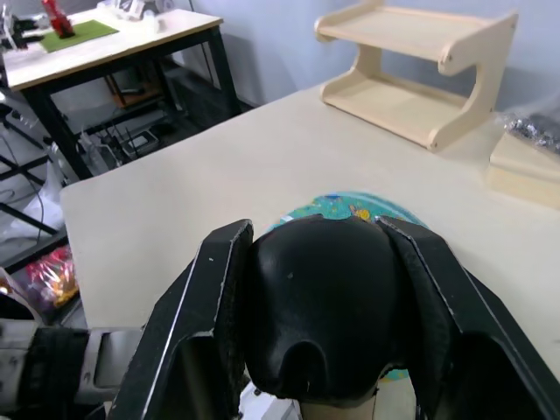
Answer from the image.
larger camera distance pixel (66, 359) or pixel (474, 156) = pixel (474, 156)
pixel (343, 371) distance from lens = 6.1 cm
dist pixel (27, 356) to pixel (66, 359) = 2.7 cm
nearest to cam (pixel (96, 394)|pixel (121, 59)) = pixel (96, 394)
